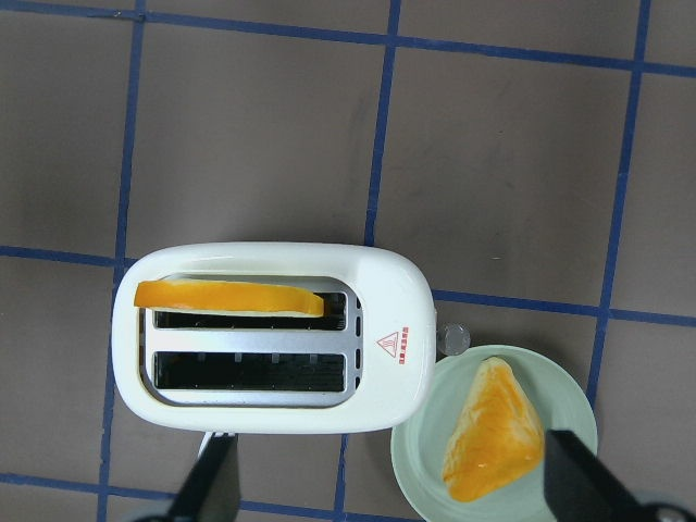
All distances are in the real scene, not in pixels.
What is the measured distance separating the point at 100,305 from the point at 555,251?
0.46 meters

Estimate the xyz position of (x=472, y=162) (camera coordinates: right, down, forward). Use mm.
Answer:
(118, -96, 491)

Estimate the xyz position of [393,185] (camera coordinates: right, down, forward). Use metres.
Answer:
(0.042, -0.074, 0.493)

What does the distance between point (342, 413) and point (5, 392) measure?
394 millimetres

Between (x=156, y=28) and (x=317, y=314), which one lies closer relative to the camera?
(x=317, y=314)

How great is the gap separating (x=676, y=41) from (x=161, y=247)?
1.762 feet

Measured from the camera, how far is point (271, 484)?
0.52 meters

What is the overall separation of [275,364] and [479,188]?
10.08 inches

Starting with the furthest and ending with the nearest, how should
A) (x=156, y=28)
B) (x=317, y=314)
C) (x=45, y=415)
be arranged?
(x=45, y=415)
(x=156, y=28)
(x=317, y=314)

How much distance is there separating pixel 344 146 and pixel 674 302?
1.181ft

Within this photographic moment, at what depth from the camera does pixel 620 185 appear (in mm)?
490

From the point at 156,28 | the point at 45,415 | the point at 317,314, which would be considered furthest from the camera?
the point at 45,415

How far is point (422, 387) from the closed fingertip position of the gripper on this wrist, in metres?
0.19

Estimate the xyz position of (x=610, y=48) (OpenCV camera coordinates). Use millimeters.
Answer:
(248, -203, 481)

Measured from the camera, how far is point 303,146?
1.615ft

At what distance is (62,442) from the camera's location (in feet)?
1.71

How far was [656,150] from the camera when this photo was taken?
48.7cm

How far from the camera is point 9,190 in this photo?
0.50 meters

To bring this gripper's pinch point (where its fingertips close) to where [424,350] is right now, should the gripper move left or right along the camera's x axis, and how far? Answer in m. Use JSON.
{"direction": "right", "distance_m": 0.038}

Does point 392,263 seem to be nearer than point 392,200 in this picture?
Yes

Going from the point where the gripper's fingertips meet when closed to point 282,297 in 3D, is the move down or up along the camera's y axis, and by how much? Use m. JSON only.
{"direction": "up", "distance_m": 0.038}

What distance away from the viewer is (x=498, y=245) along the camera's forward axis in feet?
1.63

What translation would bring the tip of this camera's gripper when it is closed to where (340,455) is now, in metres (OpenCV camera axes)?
(-0.021, 0.140, 0.355)

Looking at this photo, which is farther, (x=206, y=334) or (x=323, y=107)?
(x=323, y=107)

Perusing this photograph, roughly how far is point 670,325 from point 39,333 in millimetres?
633

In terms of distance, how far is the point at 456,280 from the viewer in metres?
0.50

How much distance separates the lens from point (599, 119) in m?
0.48
